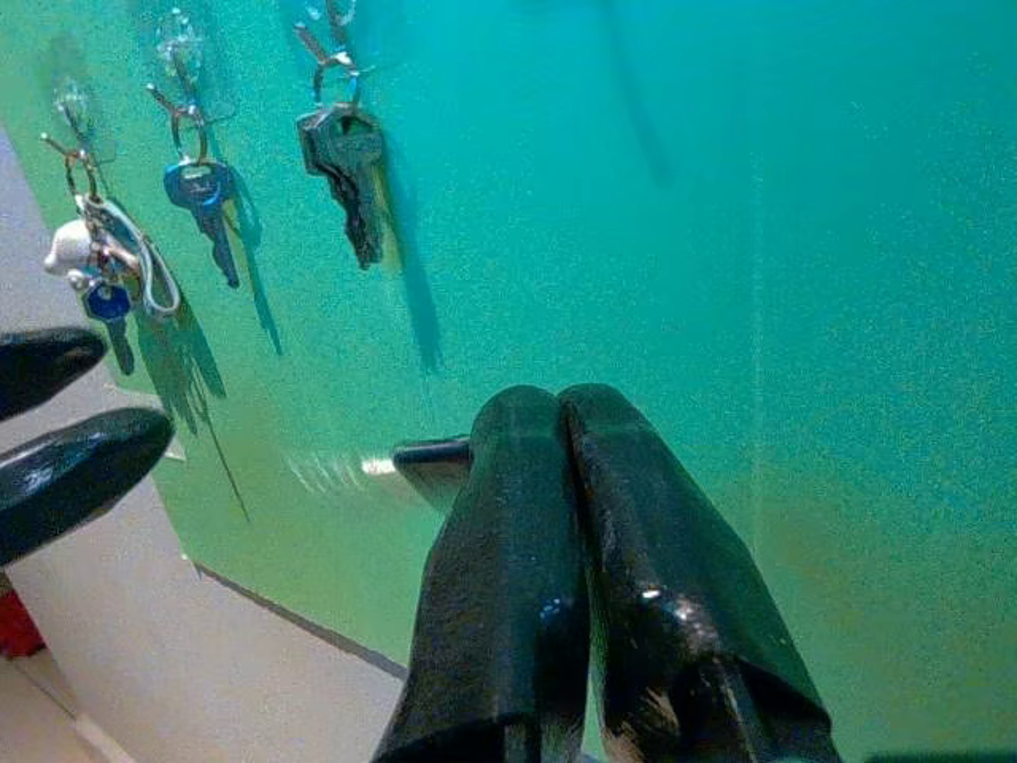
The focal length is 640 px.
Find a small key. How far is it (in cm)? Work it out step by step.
Position in the image: (340, 135)
Edge pixels: (323, 109), (383, 229)
Span in pixels = √((383 - 323)² + (229 - 109)²) = 134 px
Actual span ≈ 3.7 cm
Depth = focal length · actual span / span in pixels = 640 · 3.7 / 134 = 17.7 cm
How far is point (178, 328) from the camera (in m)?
0.318
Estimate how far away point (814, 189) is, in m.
0.129
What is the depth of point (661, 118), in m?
0.141
